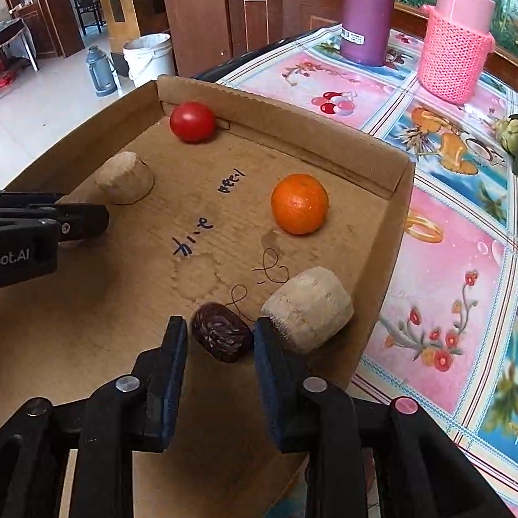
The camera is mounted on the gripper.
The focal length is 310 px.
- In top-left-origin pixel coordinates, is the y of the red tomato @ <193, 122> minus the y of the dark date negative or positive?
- Negative.
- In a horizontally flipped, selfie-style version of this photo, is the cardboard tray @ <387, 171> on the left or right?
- Left.
